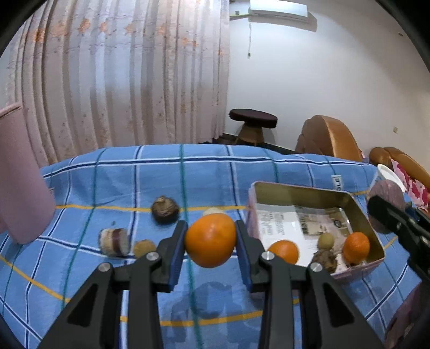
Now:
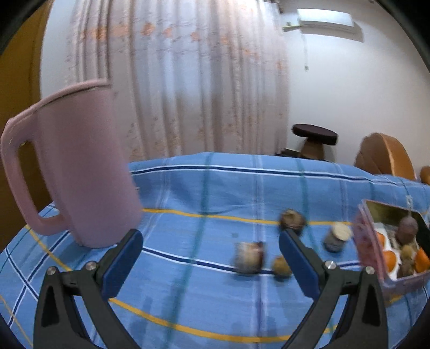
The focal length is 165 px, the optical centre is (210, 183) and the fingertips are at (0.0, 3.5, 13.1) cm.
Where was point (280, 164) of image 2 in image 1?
[161, 153]
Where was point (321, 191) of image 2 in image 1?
[205, 175]
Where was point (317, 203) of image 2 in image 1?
[200, 189]
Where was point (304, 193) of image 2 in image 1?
[182, 179]
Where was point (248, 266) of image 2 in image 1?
[106, 250]
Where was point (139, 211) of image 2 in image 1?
[52, 209]
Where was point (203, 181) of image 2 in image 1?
[94, 176]
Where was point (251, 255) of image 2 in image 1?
[108, 240]
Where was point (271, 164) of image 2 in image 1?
[152, 153]
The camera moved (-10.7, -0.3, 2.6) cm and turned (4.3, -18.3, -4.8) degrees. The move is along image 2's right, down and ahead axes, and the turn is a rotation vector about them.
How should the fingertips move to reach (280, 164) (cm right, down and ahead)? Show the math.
In image 1: (161, 153)
Lens distortion: too large to triangulate
Depth ≈ 25.2 cm
Right of the camera ≈ 11.6 cm
Down from the camera ≈ -3.1 cm
Offset = (right, down, depth) − fingertips = (11.6, -3.1, 25.2) − (0.0, 3.5, 13.1) = (11.6, -6.6, 12.1) cm
If I closed now, would that point be between the fingertips? no
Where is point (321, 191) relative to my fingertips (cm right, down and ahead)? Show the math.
In image 1: (205, 175)
Lens distortion: too large to triangulate
Depth ≈ 21.9 cm
Right of the camera ≈ 17.8 cm
Down from the camera ≈ 1.2 cm
Offset = (right, down, depth) − fingertips = (17.8, 1.2, 21.9) − (0.0, 3.5, 13.1) = (17.8, -2.3, 8.8) cm
If I closed now, would that point be between the fingertips? no
